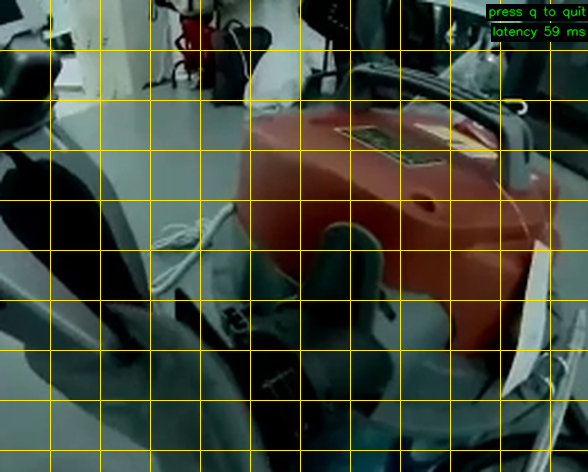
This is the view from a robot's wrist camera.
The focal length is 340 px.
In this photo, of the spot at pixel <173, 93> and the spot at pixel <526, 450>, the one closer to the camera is the spot at pixel <526, 450>.
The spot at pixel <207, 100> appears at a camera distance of 2.05 m.
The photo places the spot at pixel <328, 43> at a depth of 1.92 m.
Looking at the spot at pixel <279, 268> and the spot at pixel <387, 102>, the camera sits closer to the spot at pixel <279, 268>.
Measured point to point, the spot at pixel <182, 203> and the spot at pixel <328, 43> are 1.44 m apart.
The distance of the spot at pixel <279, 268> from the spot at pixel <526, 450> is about 0.57 m.
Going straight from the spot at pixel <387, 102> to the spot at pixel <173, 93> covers 1.33 m.
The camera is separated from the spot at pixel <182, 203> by 1.00 m.
